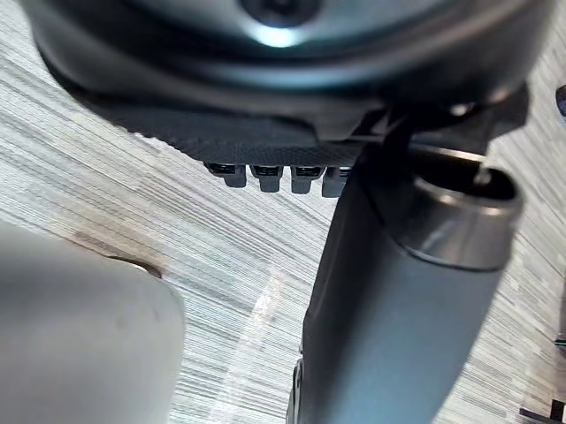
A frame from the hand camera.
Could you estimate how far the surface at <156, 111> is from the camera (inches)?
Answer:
2.1
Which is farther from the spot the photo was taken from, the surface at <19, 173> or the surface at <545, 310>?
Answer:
surface at <545, 310>
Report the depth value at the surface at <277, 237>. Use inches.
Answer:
25.0
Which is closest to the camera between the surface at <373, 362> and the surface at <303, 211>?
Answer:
surface at <373, 362>
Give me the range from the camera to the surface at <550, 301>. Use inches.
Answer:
45.4
